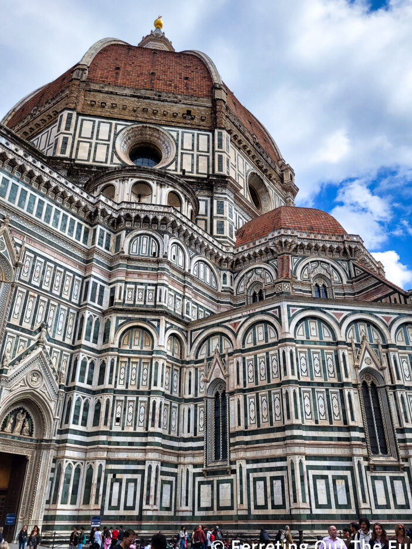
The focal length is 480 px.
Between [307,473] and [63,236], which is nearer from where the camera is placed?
[307,473]

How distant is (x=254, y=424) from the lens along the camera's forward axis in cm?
2204

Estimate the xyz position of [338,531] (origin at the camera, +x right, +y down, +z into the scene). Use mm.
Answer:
(5214, 10109, 18844)

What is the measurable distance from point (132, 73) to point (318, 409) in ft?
102

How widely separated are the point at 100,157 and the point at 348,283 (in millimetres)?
18764

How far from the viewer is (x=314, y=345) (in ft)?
74.9

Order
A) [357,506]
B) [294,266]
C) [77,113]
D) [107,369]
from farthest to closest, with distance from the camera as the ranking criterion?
[77,113] > [294,266] > [107,369] > [357,506]

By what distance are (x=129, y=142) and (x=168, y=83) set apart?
7.87 metres

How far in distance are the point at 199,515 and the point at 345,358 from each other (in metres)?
9.94

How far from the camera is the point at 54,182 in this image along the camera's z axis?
24.3 m

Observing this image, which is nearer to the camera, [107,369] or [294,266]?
[107,369]

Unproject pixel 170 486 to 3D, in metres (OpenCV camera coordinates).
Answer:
(-1.66, 9.96, 22.56)

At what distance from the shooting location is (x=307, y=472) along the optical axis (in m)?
19.9

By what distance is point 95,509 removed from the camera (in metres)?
20.3

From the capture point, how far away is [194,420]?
24277 millimetres

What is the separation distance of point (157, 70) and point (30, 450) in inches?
1273

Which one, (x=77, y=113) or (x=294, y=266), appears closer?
(x=294, y=266)

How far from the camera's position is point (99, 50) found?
4121cm

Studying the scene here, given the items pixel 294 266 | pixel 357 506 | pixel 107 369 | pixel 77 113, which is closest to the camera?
pixel 357 506

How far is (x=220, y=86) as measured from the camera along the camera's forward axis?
131ft

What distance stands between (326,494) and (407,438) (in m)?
4.65

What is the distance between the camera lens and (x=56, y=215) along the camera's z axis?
24391 millimetres

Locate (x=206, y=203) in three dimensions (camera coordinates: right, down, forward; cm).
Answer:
(7, -512, 3439)
